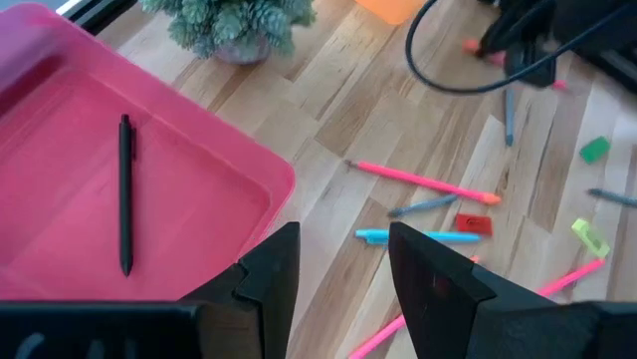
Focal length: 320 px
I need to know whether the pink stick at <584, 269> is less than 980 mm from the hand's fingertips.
yes
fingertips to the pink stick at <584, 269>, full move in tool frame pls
303 mm right / 171 mm down / 225 mm forward
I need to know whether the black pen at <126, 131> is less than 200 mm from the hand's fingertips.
no
